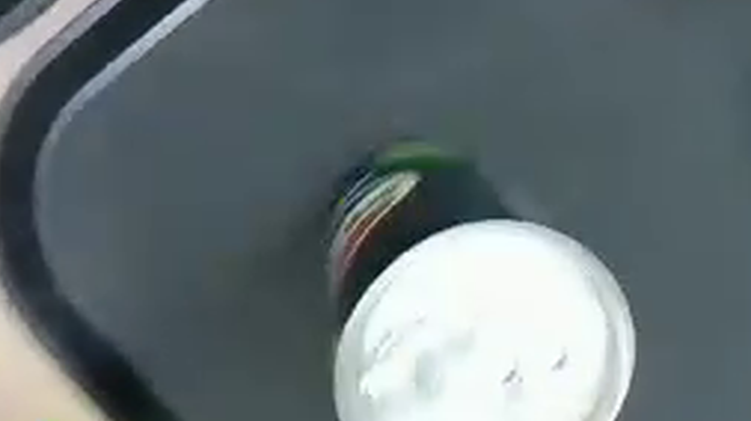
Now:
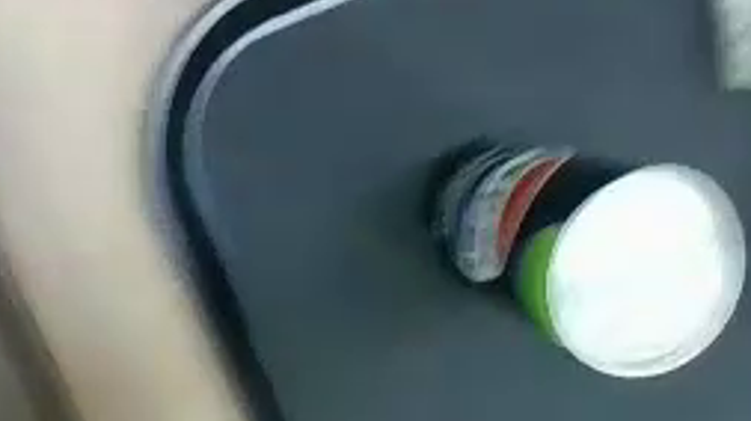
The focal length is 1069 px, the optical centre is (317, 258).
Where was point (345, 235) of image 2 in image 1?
[253, 298]
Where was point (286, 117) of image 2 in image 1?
[142, 185]
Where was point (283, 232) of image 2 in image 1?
[180, 313]
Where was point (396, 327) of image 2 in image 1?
hidden
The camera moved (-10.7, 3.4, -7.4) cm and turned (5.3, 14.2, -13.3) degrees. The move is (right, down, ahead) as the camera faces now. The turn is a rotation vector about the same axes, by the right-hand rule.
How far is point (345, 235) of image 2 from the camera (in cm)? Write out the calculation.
Match in image 1: (253, 298)
Lens distortion: small
With the camera's turn undone = (253, 298) rotated by (-5.3, -14.2, 13.3) degrees = (-42, 353)
Shift in x = -42 - 345 = -387 px
Pixels from centre = -42 - 317 = -359 px
Depth = (focal length × move right - pixels from centre × move ahead) / shift = (1069 × (-10.7) - (-359) × (-7.4)) / (-387) = (-11438.3 - 2656.6) / (-387) = -14094.9 / (-387) = 36.4 cm
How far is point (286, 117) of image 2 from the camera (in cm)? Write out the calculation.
Match in image 1: (142, 185)
Lens distortion: small
With the camera's turn undone = (142, 185) rotated by (-5.3, -14.2, 13.3) degrees = (-132, 209)
Shift in x = -132 - 286 = -418 px
Pixels from centre = -132 - 317 = -449 px
Depth = (focal length × move right - pixels from centre × move ahead) / shift = (1069 × (-10.7) - (-449) × (-7.4)) / (-418) = (-11438.3 - 3322.6) / (-418) = -14760.9 / (-418) = 35.3 cm
